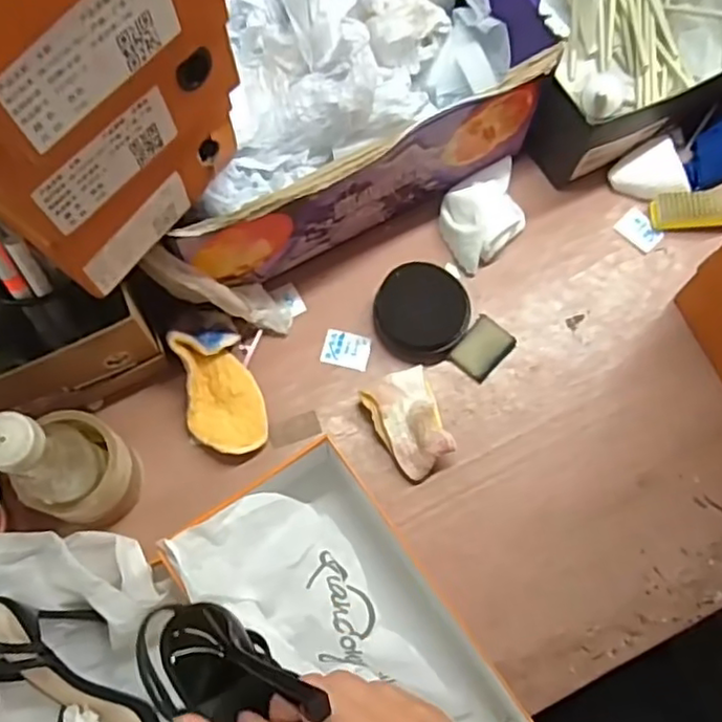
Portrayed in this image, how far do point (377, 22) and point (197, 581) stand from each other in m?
0.50

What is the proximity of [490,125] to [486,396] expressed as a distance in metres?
0.26

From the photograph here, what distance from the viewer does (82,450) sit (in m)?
0.53

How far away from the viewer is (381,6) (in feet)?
2.10

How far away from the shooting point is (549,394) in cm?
66.6

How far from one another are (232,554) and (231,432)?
0.481 feet

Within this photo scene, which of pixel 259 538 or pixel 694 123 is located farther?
pixel 694 123

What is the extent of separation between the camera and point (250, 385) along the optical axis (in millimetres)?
646

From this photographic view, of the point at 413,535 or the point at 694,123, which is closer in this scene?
the point at 413,535

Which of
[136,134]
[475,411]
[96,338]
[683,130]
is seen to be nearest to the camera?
[136,134]

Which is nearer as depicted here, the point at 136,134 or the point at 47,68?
the point at 47,68

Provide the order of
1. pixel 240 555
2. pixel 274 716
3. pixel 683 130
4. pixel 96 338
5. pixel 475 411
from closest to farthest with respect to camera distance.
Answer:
1. pixel 274 716
2. pixel 240 555
3. pixel 96 338
4. pixel 475 411
5. pixel 683 130

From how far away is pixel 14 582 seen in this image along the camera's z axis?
1.687 ft

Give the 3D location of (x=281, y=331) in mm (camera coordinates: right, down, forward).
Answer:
(-80, -23, 675)

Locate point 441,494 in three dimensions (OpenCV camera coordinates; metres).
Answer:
(0.075, 0.130, 0.623)

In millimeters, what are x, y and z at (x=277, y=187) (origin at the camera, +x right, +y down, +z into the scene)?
(-72, -141, 592)

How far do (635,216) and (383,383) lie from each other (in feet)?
1.09

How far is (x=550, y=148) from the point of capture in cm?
74.3

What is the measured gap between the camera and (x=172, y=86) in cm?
43.1

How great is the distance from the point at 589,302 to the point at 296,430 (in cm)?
32.6

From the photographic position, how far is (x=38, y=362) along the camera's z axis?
57.6 cm

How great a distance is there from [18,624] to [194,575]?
142 millimetres

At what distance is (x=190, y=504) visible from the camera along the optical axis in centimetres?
62.3
